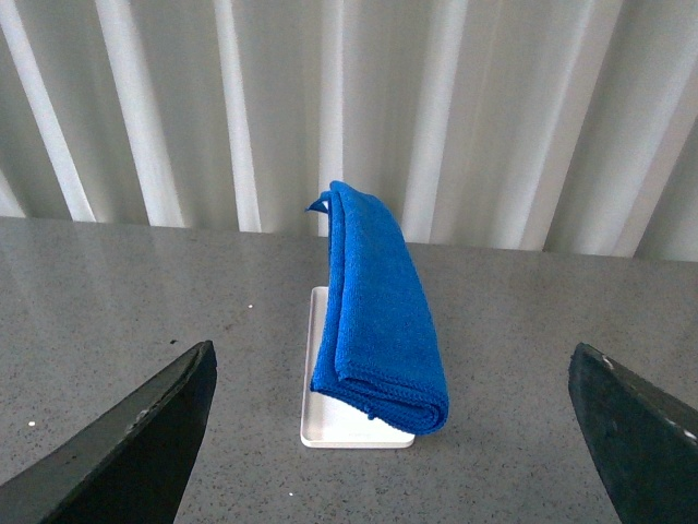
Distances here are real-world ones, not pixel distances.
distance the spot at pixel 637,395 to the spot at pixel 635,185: 707 mm
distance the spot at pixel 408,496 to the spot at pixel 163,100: 609 mm
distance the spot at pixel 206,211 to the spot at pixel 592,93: 635 mm
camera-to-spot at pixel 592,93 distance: 611 mm
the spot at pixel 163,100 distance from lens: 637 mm
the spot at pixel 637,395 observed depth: 79 mm
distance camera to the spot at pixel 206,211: 770 mm
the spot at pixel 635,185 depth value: 655 mm
